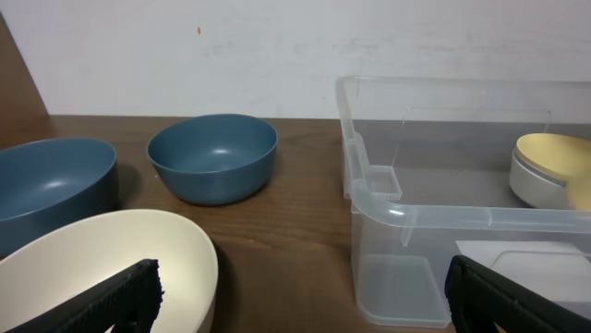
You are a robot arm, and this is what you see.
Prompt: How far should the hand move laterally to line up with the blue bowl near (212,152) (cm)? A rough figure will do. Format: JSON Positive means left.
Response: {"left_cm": 13}

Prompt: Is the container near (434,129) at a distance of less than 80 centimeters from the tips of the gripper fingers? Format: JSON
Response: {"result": true}

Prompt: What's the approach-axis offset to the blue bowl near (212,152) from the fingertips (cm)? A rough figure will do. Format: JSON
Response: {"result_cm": 36}

